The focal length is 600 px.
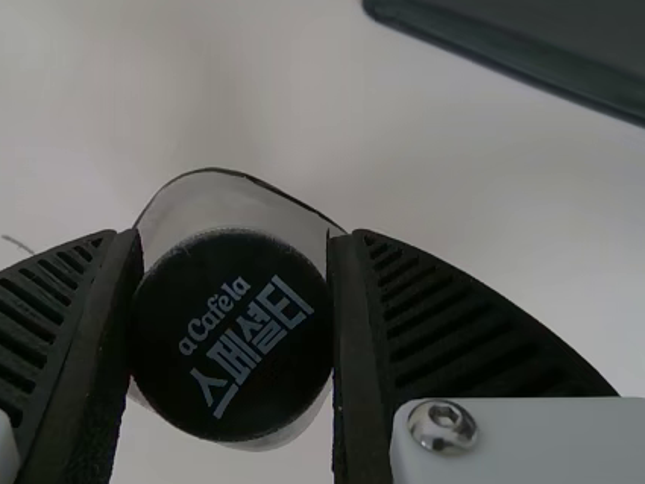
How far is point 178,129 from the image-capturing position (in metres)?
0.30

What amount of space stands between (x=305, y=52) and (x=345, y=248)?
9.03 inches

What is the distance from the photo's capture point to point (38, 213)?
287 mm

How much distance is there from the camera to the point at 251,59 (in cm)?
31.0

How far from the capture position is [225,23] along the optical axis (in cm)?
30.9

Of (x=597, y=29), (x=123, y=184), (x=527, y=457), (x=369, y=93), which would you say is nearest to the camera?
(x=527, y=457)

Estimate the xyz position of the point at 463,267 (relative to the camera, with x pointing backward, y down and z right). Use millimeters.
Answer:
(-324, 13, 74)

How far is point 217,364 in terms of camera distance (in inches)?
4.08

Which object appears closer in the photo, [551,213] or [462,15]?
[462,15]

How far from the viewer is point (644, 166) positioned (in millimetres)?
345

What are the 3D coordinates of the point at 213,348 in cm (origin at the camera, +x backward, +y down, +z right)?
(-10.3, 1.8, -1.9)

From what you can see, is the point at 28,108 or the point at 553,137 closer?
the point at 28,108

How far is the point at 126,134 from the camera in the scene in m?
0.30

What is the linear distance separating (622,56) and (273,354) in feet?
0.85

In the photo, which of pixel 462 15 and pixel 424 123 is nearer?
pixel 462 15

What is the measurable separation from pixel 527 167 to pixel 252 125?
0.15 m

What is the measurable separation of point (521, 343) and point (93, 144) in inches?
10.28

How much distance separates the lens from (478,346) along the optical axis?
3.39 inches

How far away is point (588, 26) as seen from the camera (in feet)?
0.89

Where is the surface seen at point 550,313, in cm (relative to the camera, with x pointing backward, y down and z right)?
(-33.1, 3.8, 12.1)

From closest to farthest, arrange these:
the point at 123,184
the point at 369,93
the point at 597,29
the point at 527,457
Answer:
the point at 527,457 < the point at 597,29 < the point at 123,184 < the point at 369,93

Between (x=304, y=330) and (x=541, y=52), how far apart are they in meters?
0.26
